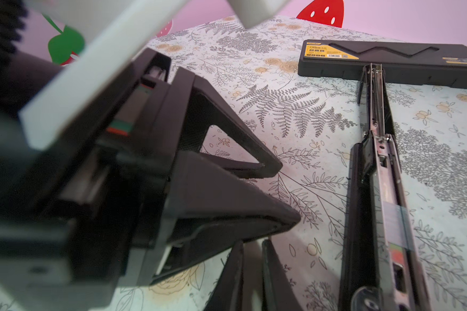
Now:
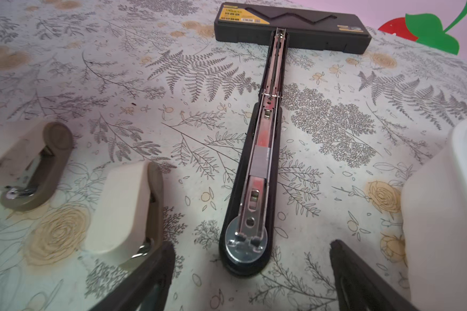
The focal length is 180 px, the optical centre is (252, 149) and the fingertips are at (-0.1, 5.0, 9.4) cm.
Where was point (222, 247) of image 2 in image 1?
out of view
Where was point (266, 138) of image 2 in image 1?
[391, 193]
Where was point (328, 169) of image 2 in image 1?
out of view
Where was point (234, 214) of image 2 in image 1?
[359, 283]
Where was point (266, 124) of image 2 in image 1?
[385, 173]
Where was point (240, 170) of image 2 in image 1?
[353, 224]
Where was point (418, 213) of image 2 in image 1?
out of view
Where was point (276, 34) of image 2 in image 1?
[370, 69]
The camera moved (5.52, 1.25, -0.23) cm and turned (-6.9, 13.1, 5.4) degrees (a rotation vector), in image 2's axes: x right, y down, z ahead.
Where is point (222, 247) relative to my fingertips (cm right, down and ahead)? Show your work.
Same point in image 1: out of view, so can't triangulate
Depth ≈ 11.9 cm
Right of the camera ≈ -2.0 cm
Down from the camera ≈ 6.1 cm
From the fingertips = (right, down, depth) - fingertips = (-2.0, 6.1, 11.9) - (-0.1, 5.0, 9.4) = (-1.9, 1.1, 2.5) cm
Is that point where the fingertips would close? no
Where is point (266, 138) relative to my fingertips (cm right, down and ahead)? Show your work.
Same point in image 1: (391, 193)
Lens distortion: small
Corrected for the turn = (391, 193) rotated by (6.9, -13.1, -5.4) degrees = (335, 157)
Disparity in x = 335 - 266 = 69 px
Pixels from centre = 335 - 252 = 83 px
Depth = (focal length × move right - pixels from centre × move ahead) / disparity = (180 × 5.52 - 83 × (-0.23)) / 69 = (993.6 - (-19.09)) / 69 = 1012.69 / 69 = 14.7 cm
Right of the camera = (x - centre x) × depth / focal length = (266 - 252) × 14.7 / 180 = 1.1 cm
Down from the camera = (y - centre y) × depth / focal length = (138 - 149) × 14.7 / 180 = -0.9 cm
From the fingertips = (right, down, depth) - fingertips = (1.1, -0.9, 14.7) - (-0.1, 5.0, 9.4) = (1.2, -5.9, 5.3) cm
Is that point where the fingertips would close? no
